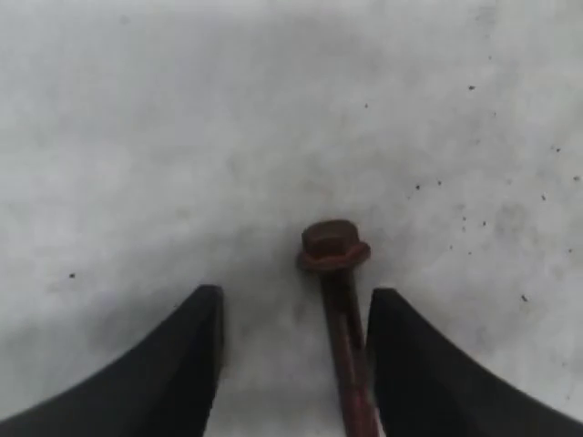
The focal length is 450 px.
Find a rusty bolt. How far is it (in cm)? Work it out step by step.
Location: (348, 346)
Edges: (332, 220), (340, 410)
Size in pixels = sqrt((340 - 332)**2 + (410 - 220)**2) = 190 px
Real size ~ 5.9 cm
Depth = focal length * real size / size in pixels = 450 * 5.9 / 190 = 14.0 cm
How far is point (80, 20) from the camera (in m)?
0.11
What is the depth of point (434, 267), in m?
0.15
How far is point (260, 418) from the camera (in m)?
0.13
